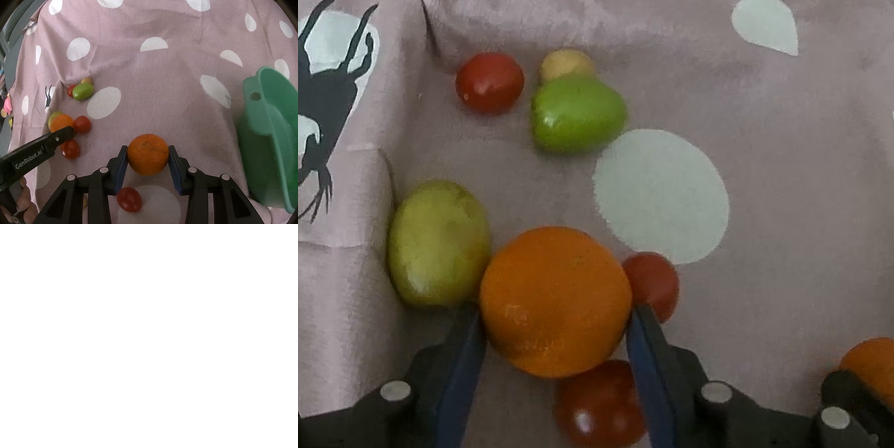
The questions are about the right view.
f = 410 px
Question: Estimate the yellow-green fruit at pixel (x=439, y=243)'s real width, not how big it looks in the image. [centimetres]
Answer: Maybe 3.3 centimetres.

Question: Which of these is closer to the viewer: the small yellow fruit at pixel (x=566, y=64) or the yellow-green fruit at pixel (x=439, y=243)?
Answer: Looks like the yellow-green fruit.

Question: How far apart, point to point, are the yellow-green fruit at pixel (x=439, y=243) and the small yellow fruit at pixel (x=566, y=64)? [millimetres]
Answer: It's about 101 millimetres.

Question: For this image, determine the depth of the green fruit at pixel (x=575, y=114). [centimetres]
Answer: Approximately 15.7 centimetres.

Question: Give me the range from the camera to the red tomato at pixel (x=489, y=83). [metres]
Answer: Around 0.163 metres.

